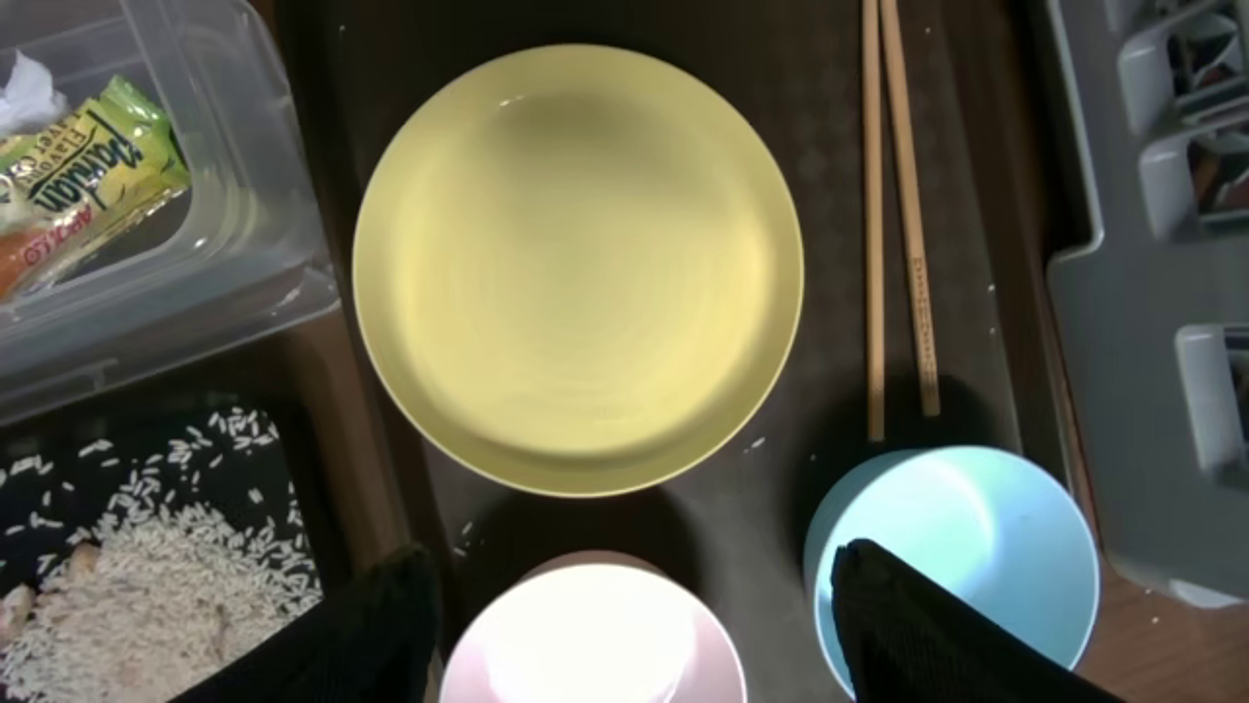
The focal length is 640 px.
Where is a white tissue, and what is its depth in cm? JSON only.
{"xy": [32, 104], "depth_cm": 23.6}
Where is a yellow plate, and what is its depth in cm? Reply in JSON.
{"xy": [578, 262], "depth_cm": 27.6}
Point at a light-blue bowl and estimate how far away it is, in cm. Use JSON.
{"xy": [961, 506], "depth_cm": 29.0}
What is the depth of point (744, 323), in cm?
28.1
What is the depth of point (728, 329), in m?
0.282
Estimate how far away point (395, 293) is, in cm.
26.6
